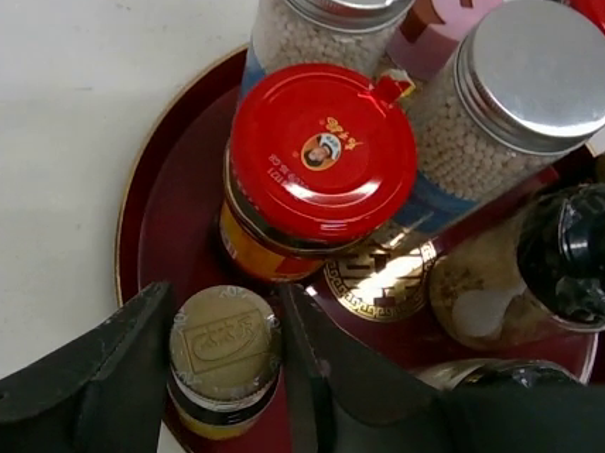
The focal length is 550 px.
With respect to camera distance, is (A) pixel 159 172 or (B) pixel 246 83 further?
(A) pixel 159 172

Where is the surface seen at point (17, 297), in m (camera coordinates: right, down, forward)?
(-0.154, 0.038, 0.281)

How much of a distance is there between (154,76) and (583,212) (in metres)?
0.246

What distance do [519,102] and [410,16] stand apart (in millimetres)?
84

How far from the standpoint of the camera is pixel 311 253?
0.209 meters

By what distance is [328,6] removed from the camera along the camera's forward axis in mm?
196

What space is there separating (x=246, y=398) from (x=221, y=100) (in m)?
0.245

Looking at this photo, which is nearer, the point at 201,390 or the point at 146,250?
the point at 201,390

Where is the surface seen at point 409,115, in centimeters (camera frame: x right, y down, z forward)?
(4.7, -5.0, 25.2)

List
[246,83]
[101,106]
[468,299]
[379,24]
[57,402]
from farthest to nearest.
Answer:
[101,106]
[468,299]
[246,83]
[379,24]
[57,402]

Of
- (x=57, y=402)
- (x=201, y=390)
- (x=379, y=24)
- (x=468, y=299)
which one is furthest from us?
(x=468, y=299)

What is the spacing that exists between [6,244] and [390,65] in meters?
0.226

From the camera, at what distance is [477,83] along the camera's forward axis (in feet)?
0.649

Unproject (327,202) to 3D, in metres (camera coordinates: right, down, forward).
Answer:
(0.008, -0.008, 0.185)

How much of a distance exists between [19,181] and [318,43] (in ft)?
0.635

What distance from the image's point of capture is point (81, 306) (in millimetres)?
288

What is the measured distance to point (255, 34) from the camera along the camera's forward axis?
244 millimetres

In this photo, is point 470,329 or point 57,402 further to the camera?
point 470,329

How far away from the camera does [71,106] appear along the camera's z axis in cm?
32.0

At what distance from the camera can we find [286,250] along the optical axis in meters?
0.209

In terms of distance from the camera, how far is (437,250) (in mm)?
342

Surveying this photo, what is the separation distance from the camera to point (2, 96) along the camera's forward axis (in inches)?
12.29

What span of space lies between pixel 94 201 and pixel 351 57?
0.171 m
